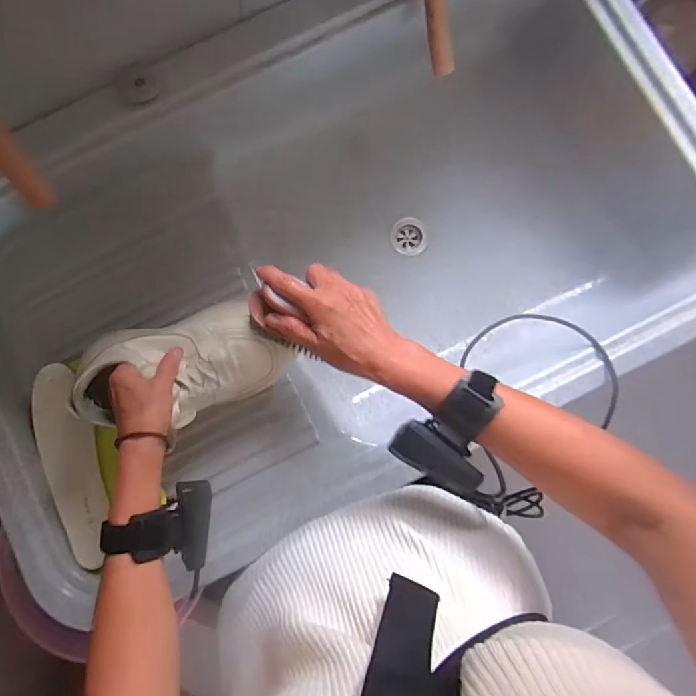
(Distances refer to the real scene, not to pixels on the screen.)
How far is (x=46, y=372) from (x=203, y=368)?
8.55 inches

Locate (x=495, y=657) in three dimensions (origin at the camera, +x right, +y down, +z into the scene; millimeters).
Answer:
(65, 143, 240)

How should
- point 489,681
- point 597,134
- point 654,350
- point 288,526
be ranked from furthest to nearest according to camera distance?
1. point 597,134
2. point 654,350
3. point 288,526
4. point 489,681

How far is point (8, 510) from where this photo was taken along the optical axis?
0.45 m

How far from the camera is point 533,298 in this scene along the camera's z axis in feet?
2.48

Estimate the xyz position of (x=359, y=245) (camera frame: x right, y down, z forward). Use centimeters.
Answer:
(1.1, -16.8, 75.5)

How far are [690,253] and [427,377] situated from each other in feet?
1.41

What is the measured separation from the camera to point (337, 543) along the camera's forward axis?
1.358 feet

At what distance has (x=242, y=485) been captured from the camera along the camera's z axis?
1.746 ft

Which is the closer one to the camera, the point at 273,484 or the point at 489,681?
the point at 489,681

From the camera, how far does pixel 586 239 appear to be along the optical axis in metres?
0.73

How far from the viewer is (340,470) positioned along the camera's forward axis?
1.693 ft

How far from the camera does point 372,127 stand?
71.8 centimetres

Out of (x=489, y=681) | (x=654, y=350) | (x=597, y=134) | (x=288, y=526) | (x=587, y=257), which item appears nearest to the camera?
(x=489, y=681)

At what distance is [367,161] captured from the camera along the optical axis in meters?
0.73

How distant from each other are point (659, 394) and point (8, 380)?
6.065ft

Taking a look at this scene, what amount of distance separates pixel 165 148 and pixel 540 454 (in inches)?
20.04

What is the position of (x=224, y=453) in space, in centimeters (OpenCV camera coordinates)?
(-15.0, 12.4, 54.0)

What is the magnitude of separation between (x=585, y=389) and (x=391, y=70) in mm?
512

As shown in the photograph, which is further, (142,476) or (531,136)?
(531,136)

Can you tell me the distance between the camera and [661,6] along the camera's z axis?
1.10 m

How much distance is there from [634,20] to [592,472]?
21.64 inches

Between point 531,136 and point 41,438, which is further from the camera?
point 531,136
